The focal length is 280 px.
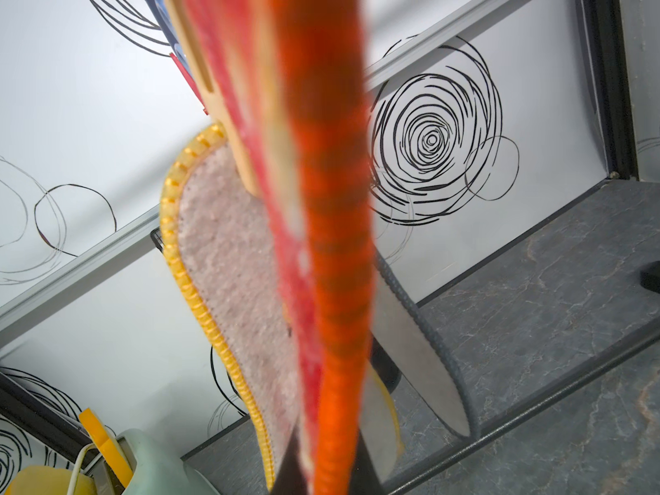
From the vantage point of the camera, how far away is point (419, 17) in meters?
0.46

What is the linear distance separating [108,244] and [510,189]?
75.5 centimetres

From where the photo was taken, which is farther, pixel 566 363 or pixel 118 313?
pixel 118 313

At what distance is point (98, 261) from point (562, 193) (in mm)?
889

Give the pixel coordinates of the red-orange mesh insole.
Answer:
[329,214]

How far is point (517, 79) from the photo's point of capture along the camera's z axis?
52.7 cm

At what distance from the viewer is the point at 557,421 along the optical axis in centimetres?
30.5

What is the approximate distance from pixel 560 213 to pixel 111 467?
83.7cm

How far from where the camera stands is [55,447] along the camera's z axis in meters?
0.51

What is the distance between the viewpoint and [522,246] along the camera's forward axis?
0.53 meters

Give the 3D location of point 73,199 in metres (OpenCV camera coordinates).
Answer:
(-0.414, -0.073, 0.437)

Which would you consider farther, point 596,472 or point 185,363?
point 185,363

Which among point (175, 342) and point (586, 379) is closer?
point (586, 379)

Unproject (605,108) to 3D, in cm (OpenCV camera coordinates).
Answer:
(51.5, -24.4, 53.0)

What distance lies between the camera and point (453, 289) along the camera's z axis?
1.775ft

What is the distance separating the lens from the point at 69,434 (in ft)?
1.74

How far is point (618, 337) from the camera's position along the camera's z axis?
337 mm

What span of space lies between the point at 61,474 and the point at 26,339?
256mm
